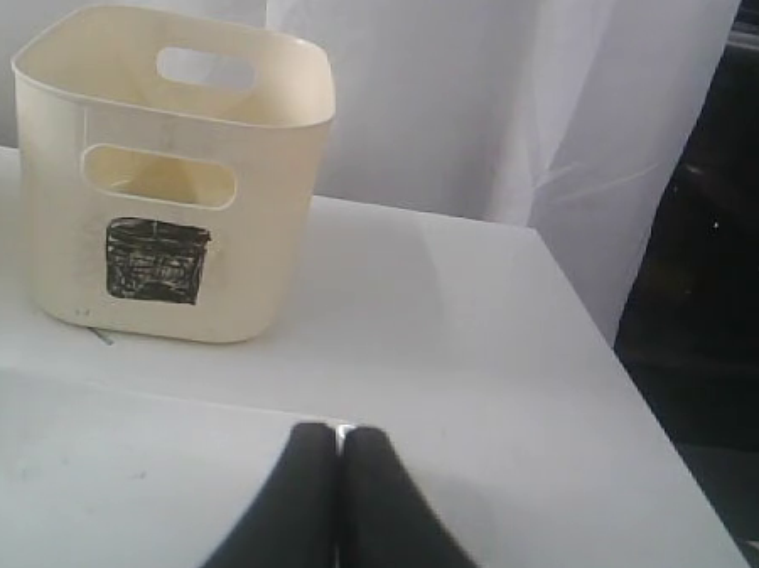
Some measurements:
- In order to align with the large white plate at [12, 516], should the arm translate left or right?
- Left
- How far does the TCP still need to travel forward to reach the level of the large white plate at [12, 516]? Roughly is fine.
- 8 in
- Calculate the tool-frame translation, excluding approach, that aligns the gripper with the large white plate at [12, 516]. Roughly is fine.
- Left by 6 in and down by 7 in
